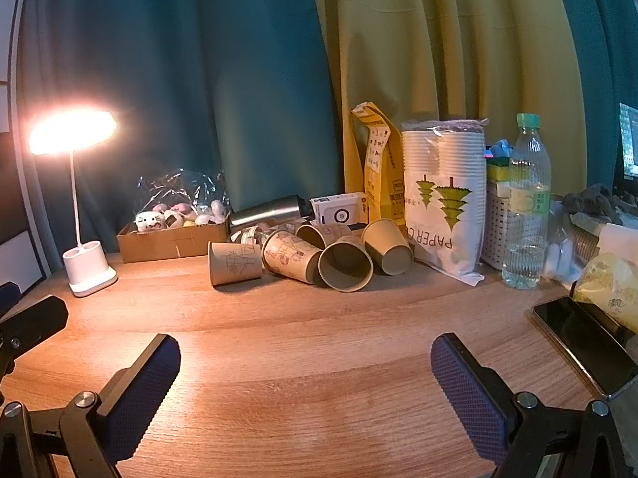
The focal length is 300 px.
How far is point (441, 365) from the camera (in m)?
0.10
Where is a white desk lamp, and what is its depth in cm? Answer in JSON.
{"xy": [70, 130], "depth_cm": 37.2}
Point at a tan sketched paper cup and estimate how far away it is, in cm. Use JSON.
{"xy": [289, 256], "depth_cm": 44.9}
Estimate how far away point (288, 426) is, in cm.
22.5
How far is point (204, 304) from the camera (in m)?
0.43
